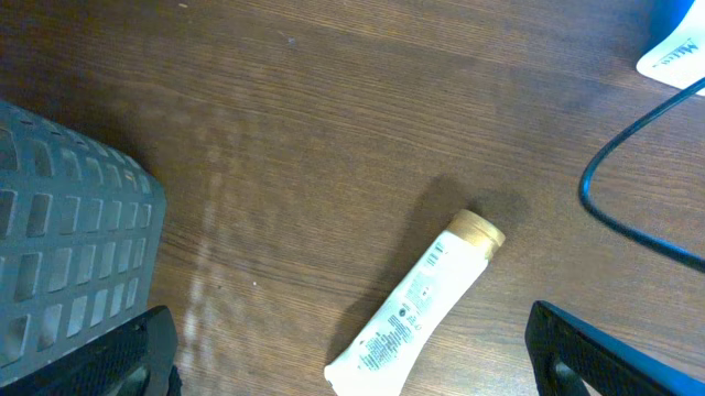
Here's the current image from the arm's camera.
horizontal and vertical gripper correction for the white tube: right by 1 centimeter; down by 20 centimeters
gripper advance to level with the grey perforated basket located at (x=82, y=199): 14 centimeters
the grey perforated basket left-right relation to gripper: left
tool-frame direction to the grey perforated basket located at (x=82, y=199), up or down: down
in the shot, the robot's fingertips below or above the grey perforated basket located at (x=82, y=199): below
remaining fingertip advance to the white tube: 14 centimeters
